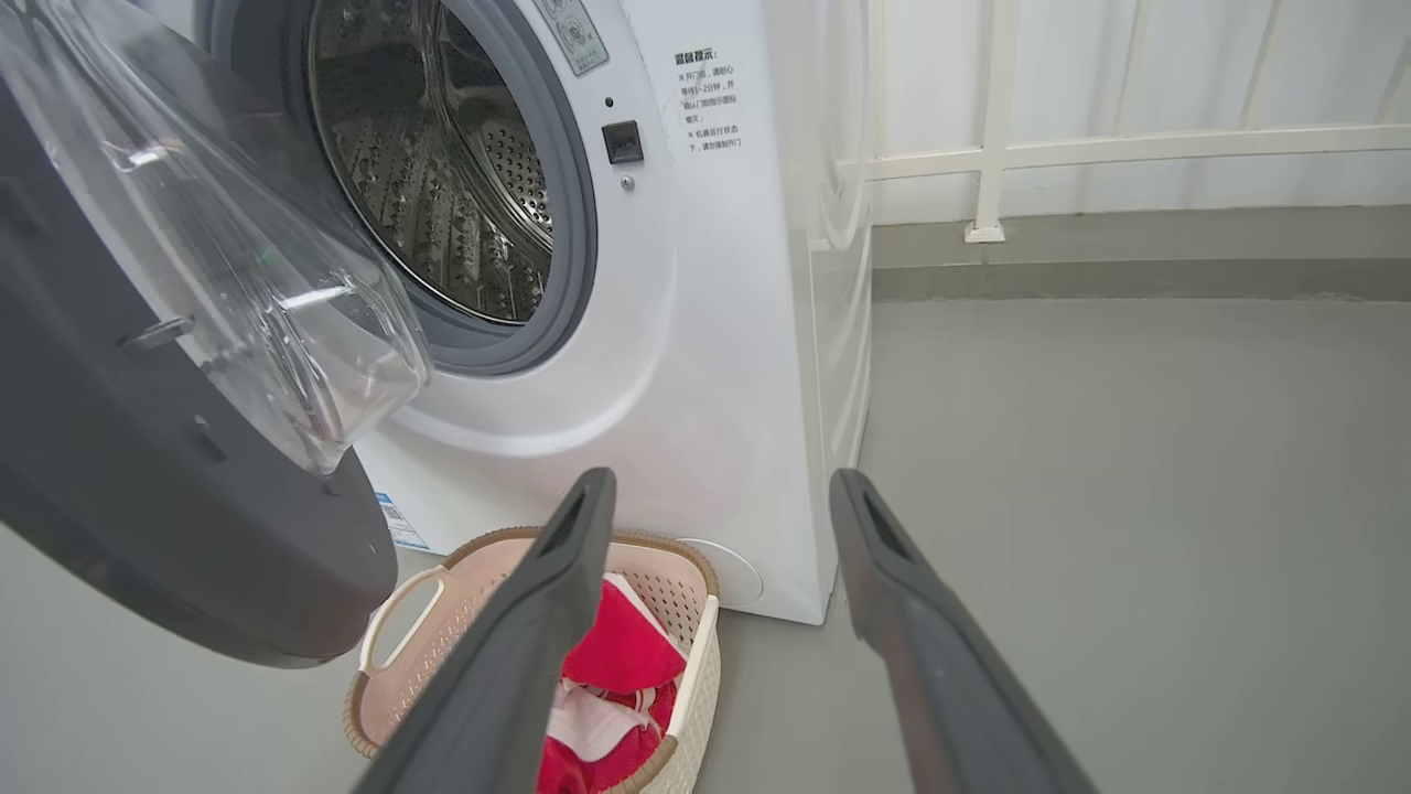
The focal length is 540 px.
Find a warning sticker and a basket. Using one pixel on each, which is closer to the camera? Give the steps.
Warning sticker: at (708, 75), depth: about 25.5 cm
Basket: at (664, 566), depth: about 48.2 cm
Depths: 25.5 < 48.2
Closer: warning sticker
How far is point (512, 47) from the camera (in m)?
0.290
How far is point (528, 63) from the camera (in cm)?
29.3
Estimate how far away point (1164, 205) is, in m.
0.976
